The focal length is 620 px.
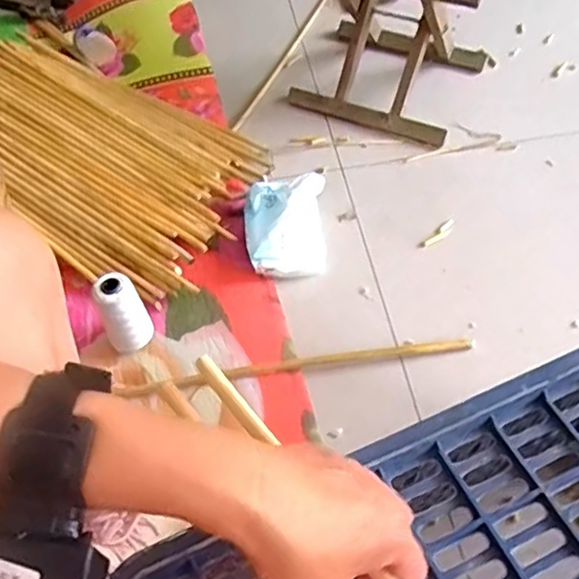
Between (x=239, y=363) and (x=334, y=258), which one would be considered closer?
(x=239, y=363)

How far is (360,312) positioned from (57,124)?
52.4 centimetres

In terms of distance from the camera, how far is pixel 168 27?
1135 mm

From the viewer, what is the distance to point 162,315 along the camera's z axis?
812 millimetres

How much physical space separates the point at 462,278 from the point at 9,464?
695 millimetres

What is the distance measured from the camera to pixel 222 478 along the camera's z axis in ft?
0.86

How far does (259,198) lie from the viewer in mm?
861

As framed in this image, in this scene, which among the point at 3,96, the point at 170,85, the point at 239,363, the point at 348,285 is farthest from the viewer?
the point at 170,85

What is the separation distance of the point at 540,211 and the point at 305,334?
39.8 centimetres

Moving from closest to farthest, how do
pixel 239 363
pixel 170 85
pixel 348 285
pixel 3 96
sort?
pixel 239 363 → pixel 348 285 → pixel 3 96 → pixel 170 85

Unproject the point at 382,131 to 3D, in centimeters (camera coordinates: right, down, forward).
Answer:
(15.1, -25.8, 100.7)

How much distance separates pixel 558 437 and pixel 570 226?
0.53 meters

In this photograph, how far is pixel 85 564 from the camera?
259 millimetres

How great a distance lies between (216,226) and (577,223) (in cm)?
51.7

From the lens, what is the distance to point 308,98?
3.414ft

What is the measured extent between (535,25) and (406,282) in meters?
0.65

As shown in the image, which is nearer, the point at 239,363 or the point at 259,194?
the point at 239,363

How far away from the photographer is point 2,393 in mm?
265

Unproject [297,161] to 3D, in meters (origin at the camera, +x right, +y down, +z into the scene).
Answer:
(0.012, -0.201, 0.973)

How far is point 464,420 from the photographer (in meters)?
0.43

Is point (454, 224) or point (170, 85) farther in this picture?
point (170, 85)

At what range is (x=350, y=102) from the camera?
1.02 meters

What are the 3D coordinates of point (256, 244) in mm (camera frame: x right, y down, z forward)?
(-43, -59, 820)
